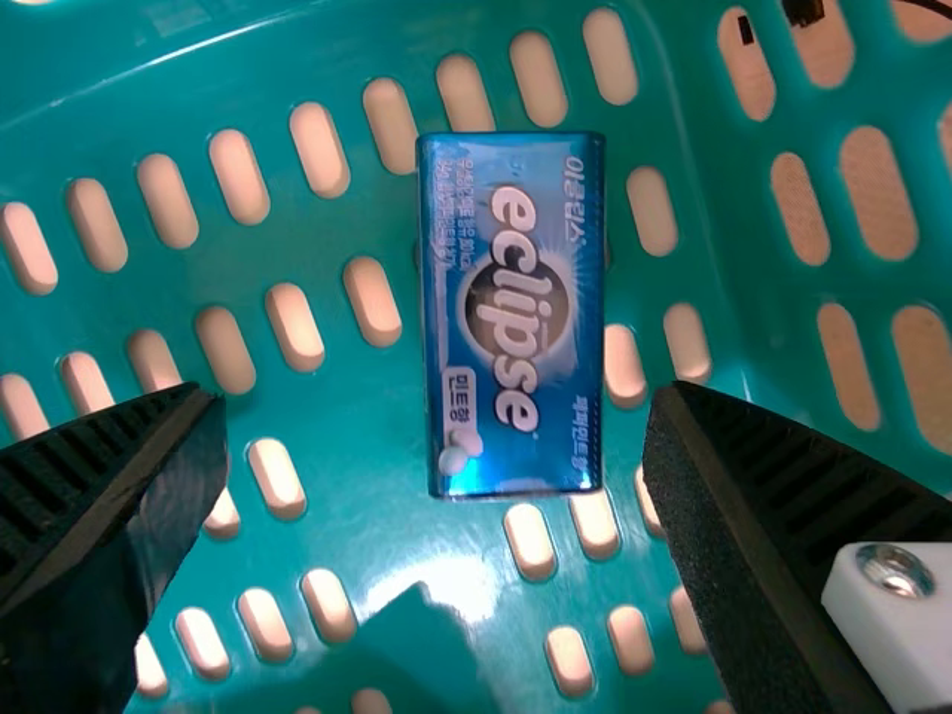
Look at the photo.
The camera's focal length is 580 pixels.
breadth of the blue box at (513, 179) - 0.036 metres.
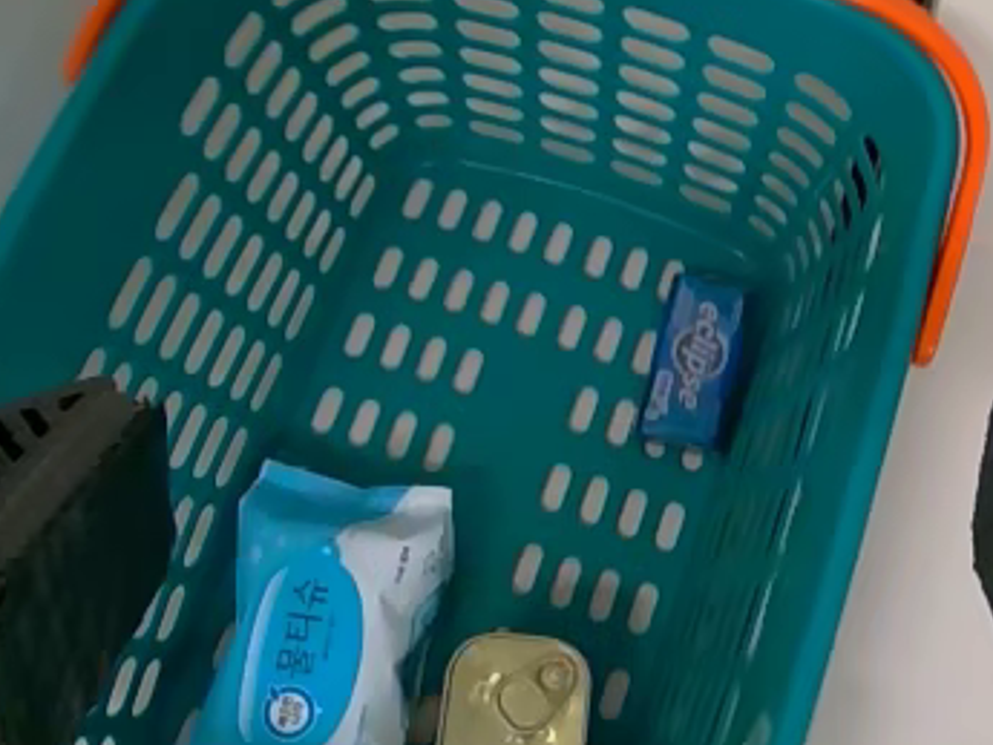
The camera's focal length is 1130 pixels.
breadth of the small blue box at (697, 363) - 0.036 metres.
